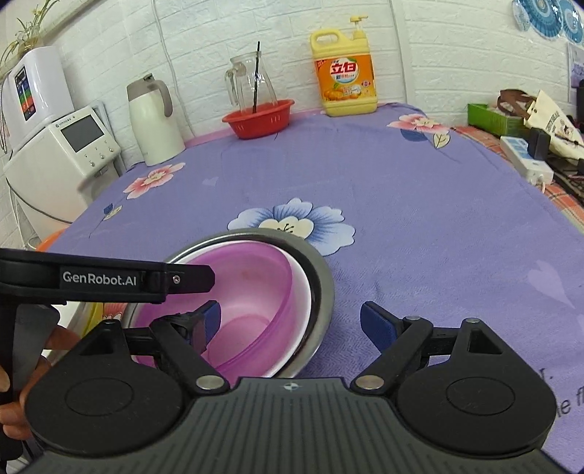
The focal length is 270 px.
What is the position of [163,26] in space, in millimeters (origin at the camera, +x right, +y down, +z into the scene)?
(-385, -631, 555)

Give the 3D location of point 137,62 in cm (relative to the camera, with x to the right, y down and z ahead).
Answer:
(-48.8, -54.9, 61.6)

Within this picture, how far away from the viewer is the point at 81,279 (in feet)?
0.28

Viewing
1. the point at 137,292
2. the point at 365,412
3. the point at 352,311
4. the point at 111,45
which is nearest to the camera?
the point at 365,412

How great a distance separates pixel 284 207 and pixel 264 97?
418mm

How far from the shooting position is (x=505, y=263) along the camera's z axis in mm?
171

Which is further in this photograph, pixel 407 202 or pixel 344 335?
pixel 407 202

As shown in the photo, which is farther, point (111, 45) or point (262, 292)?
point (111, 45)

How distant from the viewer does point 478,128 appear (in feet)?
2.15

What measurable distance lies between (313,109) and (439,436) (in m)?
0.81

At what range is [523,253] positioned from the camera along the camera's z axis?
17.1cm

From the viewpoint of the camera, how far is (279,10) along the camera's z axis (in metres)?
0.55

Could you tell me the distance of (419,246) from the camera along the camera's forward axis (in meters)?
0.21

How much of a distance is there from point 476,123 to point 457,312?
0.80 meters

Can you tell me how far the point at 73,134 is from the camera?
0.57 metres

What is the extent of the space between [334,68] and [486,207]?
0.52 meters

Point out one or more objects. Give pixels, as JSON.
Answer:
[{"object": "white appliance", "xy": [61, 160]}]

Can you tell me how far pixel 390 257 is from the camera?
21.3cm
